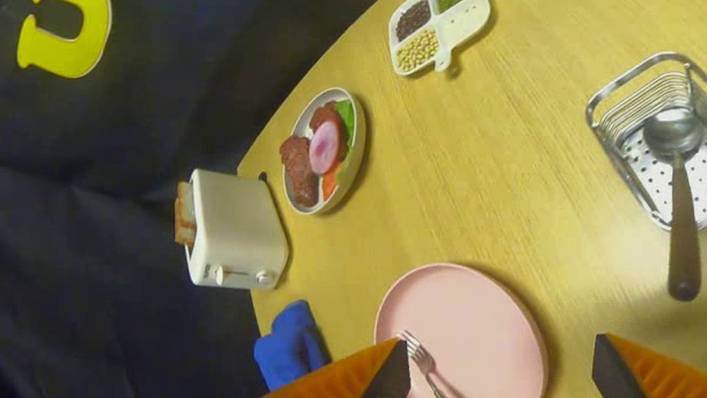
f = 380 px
<question>In this photo, does the spot at (627, 30) lie less than 0.47 meters from the point the shot was taken from? Format: JSON</question>
<answer>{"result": true}</answer>
<question>Of the two, the cream toaster at (235, 232) and the fork at (447, 397), which one is farther back? Format: JSON</question>
<answer>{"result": "cream toaster"}</answer>
<question>Let me know the depth of the spot at (264, 353). Measure in meters. No need to be exact. Format: JSON</question>
<answer>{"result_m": 0.50}</answer>
<question>Estimate how far the cream toaster at (235, 232) lies from the spoon at (679, 200) in the physical scene. Measure in meters. No need to be exact. Format: JSON</question>
<answer>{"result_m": 0.55}</answer>
<question>depth of the spoon at (679, 200)
Measure in meters. No need to be exact. Format: JSON</question>
<answer>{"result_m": 0.14}</answer>
